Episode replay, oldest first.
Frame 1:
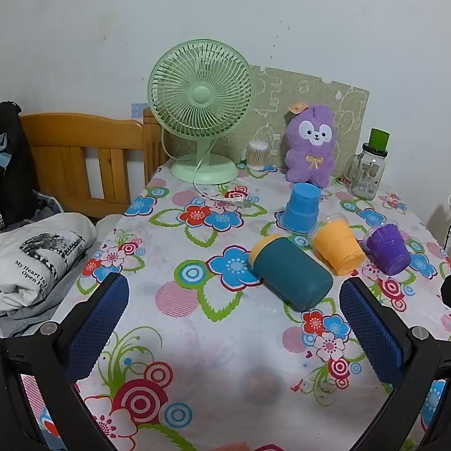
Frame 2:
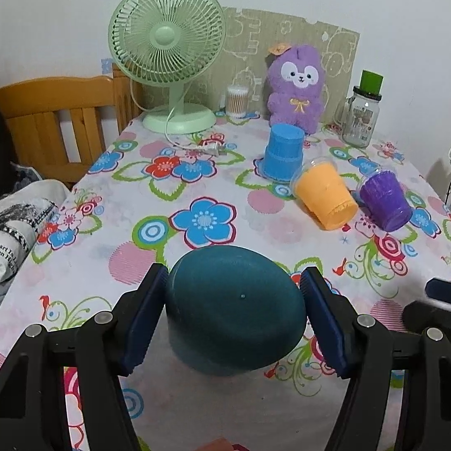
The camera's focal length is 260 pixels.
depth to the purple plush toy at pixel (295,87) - 529 mm
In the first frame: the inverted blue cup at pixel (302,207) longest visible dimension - 93 mm
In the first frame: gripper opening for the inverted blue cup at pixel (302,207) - 61 mm
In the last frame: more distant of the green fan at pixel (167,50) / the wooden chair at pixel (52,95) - the wooden chair
